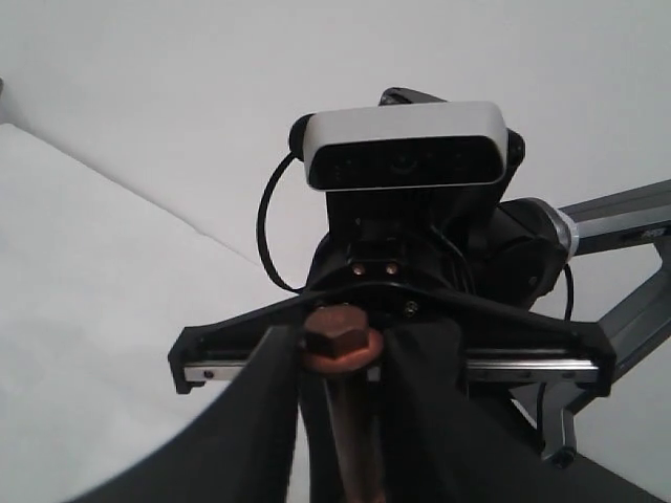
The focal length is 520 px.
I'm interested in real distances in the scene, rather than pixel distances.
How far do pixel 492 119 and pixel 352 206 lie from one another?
0.066 meters

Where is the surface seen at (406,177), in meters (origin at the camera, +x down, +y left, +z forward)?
(-0.019, -0.026, 0.189)

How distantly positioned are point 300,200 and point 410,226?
55.5 cm

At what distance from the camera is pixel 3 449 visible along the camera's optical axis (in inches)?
14.51

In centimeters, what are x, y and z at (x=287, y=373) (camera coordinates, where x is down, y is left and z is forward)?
(2.7, 0.9, 9.6)

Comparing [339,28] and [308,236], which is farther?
[308,236]

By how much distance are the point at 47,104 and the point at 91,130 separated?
0.069 metres

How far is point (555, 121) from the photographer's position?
0.677 meters

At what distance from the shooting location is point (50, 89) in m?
0.738

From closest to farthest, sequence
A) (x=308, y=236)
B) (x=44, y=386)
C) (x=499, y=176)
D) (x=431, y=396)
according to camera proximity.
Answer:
(x=431, y=396), (x=499, y=176), (x=44, y=386), (x=308, y=236)

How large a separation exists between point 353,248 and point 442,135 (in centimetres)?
5.9

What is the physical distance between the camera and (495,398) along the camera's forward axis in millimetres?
189

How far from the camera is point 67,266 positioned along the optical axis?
1.861 ft

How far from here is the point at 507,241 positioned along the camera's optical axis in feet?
0.931

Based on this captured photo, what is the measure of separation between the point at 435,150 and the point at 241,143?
59.2 cm

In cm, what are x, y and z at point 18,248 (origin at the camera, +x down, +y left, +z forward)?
(2.1, 33.4, 55.0)

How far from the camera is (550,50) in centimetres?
64.2

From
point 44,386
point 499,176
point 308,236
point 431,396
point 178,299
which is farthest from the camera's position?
point 308,236

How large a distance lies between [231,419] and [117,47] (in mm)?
740

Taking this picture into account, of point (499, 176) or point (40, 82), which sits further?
point (40, 82)

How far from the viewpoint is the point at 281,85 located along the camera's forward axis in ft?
2.301

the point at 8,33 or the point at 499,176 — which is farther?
the point at 8,33

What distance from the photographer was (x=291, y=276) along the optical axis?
32.19 inches
